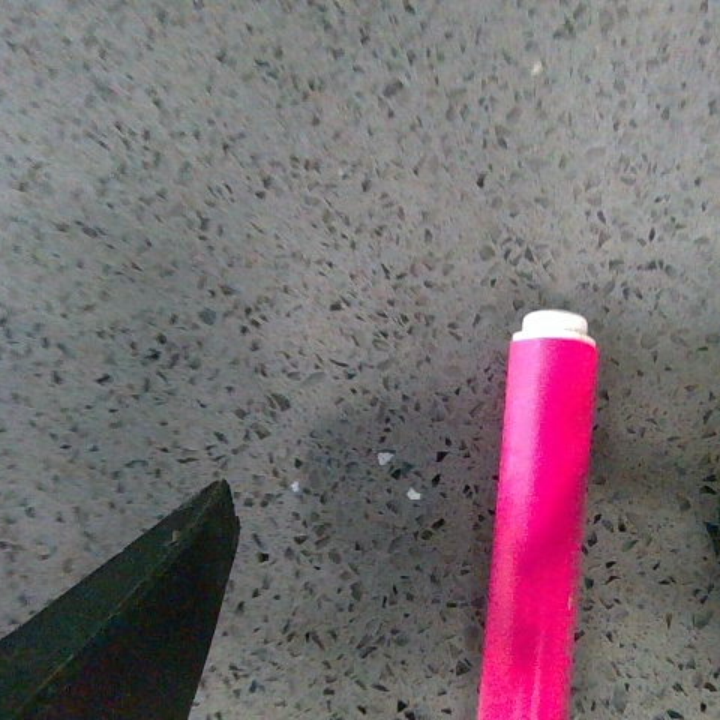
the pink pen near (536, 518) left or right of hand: right
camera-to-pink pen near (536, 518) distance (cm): 10
